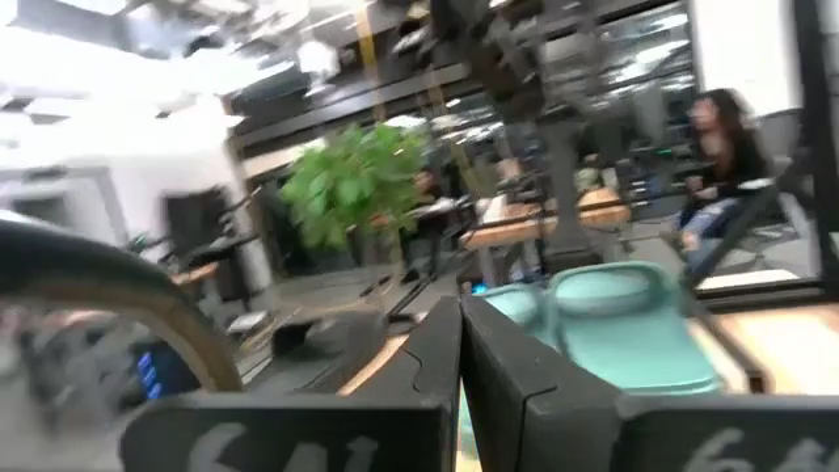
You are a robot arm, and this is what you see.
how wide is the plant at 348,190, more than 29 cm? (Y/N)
N
